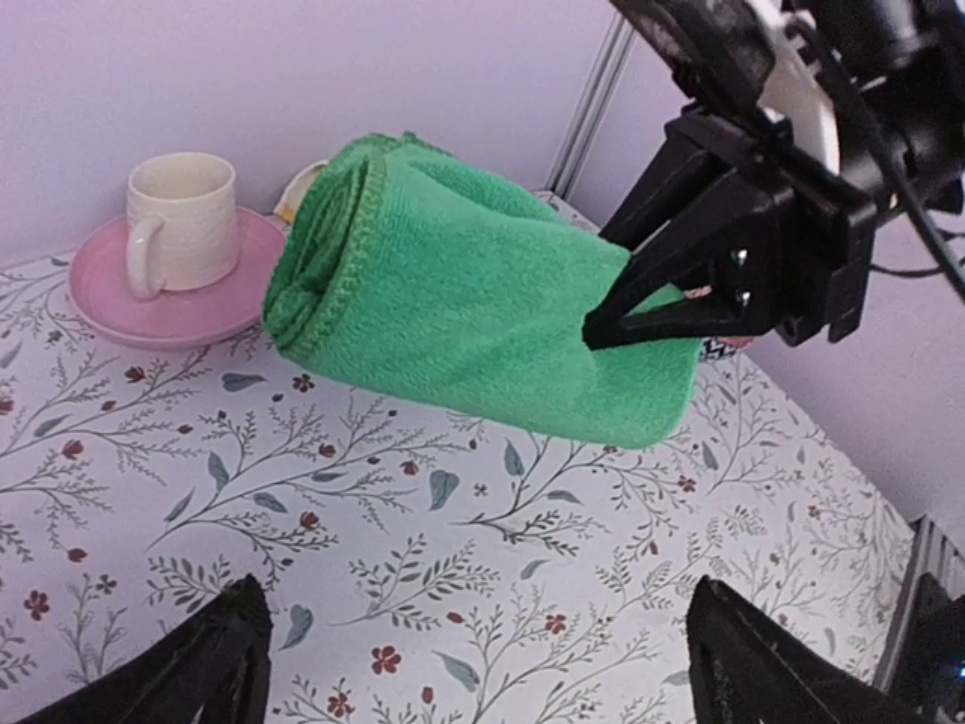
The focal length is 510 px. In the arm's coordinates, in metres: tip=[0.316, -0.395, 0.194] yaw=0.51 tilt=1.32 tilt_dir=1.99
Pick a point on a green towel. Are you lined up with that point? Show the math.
Green towel: at (430, 282)
Where the gripper would land, going straight down: (358, 722)
Offset right in the picture ≈ -0.022 m, ignoring height (the point only appears right of the landing spot because of the viewpoint)
Offset up in the picture ≈ 0.075 m
Picture right, in the arm's axes = (cos(yaw), sin(yaw)) = (cos(0.51), sin(0.51)) = (0.873, 0.488)
Picture up, in the arm's axes = (-sin(yaw), cos(yaw)) = (-0.488, 0.873)
Move = offset right × picture right + offset up × picture up = -0.022 × (0.873, 0.488) + 0.075 × (-0.488, 0.873) = (-0.056, 0.055) m
Target = tip + move = (0.316, -0.395) + (-0.056, 0.055) = (0.260, -0.340) m
Distance to move = √((-0.056)² + 0.055²) = 0.078 m
Lined up (within 0.02 m)? 0.078 ≥ 0.02, so no
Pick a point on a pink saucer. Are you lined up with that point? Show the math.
Pink saucer: at (178, 320)
Where the gripper would land, going straight down: (358, 722)
Offset right in the picture ≈ -0.185 m
Offset up in the picture ≈ 0.247 m
Picture right, in the arm's axes = (cos(yaw), sin(yaw)) = (cos(0.51), sin(0.51)) = (0.873, 0.488)
Picture up, in the arm's axes = (-sin(yaw), cos(yaw)) = (-0.488, 0.873)
Move = offset right × picture right + offset up × picture up = -0.185 × (0.873, 0.488) + 0.247 × (-0.488, 0.873) = (-0.282, 0.125) m
Target = tip + move = (0.316, -0.395) + (-0.282, 0.125) = (0.034, -0.270) m
Distance to move = √((-0.282)² + 0.125²) = 0.308 m
Lined up (within 0.02 m)? 0.308 ≥ 0.02, so no
